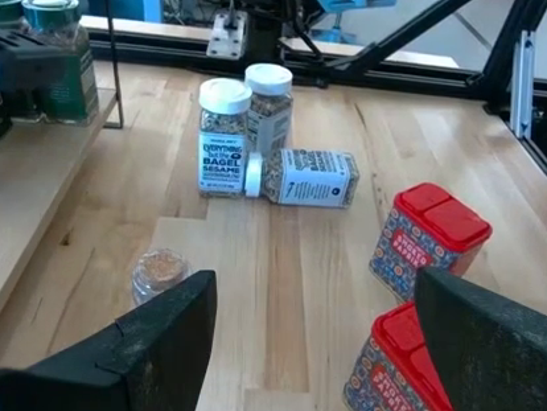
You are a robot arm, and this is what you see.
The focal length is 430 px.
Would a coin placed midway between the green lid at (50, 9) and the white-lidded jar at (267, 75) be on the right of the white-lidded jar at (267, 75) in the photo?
no
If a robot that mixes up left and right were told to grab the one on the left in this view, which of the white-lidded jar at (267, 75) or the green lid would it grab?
the white-lidded jar
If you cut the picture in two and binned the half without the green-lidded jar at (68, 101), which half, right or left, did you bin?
right
